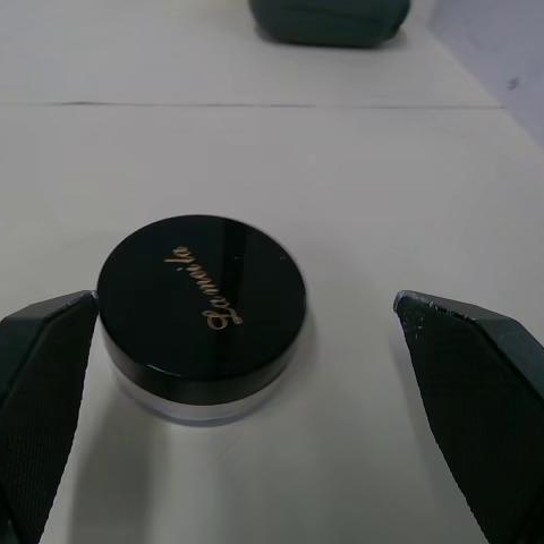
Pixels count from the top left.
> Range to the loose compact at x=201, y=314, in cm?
roughly 9 centimeters
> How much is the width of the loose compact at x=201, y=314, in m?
roughly 0.05 meters
